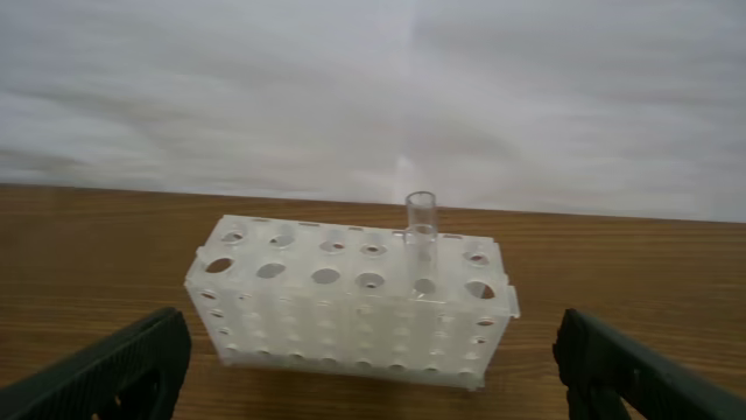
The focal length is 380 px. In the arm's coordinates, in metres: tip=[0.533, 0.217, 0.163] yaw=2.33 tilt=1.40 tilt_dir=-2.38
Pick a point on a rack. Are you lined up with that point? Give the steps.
Rack: at (354, 309)
Where the gripper would land if lowered straight down: below the picture
Offset right in the picture ≈ -0.009 m
Offset up in the picture ≈ 0.079 m
Picture right, in the arm's axes = (cos(yaw), sin(yaw)) = (cos(2.33), sin(2.33)) = (-0.688, 0.725)
Picture up, in the arm's axes = (-sin(yaw), cos(yaw)) = (-0.725, -0.688)
Move = offset right · picture right + offset up · picture up = -0.009 · (-0.688, 0.725) + 0.079 · (-0.725, -0.688) = (-0.051, -0.061) m
Target = tip + move = (0.533, 0.217) + (-0.051, -0.061) = (0.482, 0.156) m
Length of the move = √((-0.051)² + (-0.061)²) = 0.080 m
Lined up (within 0.02 m)? 0.080 ≥ 0.02, so no
